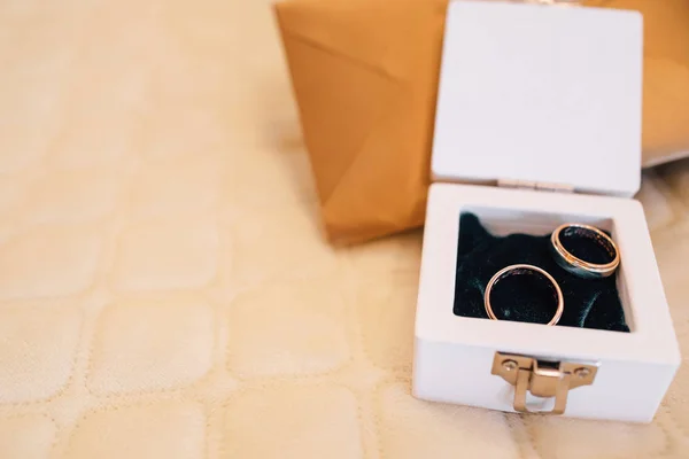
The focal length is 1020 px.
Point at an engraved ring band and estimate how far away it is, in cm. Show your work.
Pixel: (578, 262)
Edges: (550, 235), (617, 266)
Apparent size = √((617 - 550)² + (266 - 235)²) = 74 px
Physical size ≈ 2.0 cm
Depth = focal length × physical size / apparent size = 1020 × 2.0 / 74 = 27.6 cm
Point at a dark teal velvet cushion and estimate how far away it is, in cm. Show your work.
Pixel: (532, 287)
Edges: (458, 257), (621, 308)
Apparent size = √((621 - 458)² + (308 - 257)²) = 171 px
Physical size ≈ 4.6 cm
Depth = focal length × physical size / apparent size = 1020 × 4.6 / 171 = 27.4 cm
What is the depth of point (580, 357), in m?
0.247
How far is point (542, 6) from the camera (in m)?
0.303
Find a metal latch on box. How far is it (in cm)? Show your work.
Pixel: (542, 379)
Edges: (490, 372), (590, 383)
Apparent size = √((590 - 490)² + (383 - 372)²) = 101 px
Physical size ≈ 2.5 cm
Depth = focal length × physical size / apparent size = 1020 × 2.5 / 101 = 25.2 cm
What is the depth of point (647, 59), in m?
0.300
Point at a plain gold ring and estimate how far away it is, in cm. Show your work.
Pixel: (524, 271)
Edges: (488, 282), (562, 294)
Apparent size = √((562 - 488)² + (294 - 282)²) = 75 px
Physical size ≈ 2.0 cm
Depth = focal length × physical size / apparent size = 1020 × 2.0 / 75 = 27.2 cm
